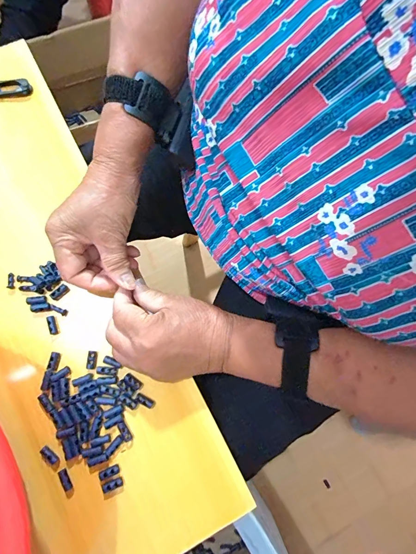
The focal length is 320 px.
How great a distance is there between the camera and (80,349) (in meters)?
0.33

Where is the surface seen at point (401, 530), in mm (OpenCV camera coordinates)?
(439, 576, 726)

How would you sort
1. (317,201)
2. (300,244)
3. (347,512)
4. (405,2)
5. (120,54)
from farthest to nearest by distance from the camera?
1. (347,512)
2. (120,54)
3. (300,244)
4. (317,201)
5. (405,2)

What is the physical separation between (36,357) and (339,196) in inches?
12.26

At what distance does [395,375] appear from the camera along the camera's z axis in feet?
0.77

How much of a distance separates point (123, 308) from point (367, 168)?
0.22 m

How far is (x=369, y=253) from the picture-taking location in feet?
0.62

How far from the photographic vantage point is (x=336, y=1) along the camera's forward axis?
142 millimetres

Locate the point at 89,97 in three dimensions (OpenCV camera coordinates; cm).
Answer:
(-32.5, -49.4, 87.8)

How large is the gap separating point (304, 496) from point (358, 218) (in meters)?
0.81

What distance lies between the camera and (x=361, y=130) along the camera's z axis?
0.535ft

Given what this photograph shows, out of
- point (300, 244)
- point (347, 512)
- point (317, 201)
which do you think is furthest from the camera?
point (347, 512)

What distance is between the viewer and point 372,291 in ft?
0.65

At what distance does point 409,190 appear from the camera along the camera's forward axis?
0.514 ft

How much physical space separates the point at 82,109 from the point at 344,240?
95.0 centimetres

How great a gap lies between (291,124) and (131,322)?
0.20 m

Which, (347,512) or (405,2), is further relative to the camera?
(347,512)

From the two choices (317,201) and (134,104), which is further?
(134,104)

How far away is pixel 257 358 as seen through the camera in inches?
10.96

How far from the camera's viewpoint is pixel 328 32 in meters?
0.15

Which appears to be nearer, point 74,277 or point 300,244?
point 300,244

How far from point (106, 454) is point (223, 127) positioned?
30.3cm

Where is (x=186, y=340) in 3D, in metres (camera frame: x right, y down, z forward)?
(-0.019, 0.055, 0.278)
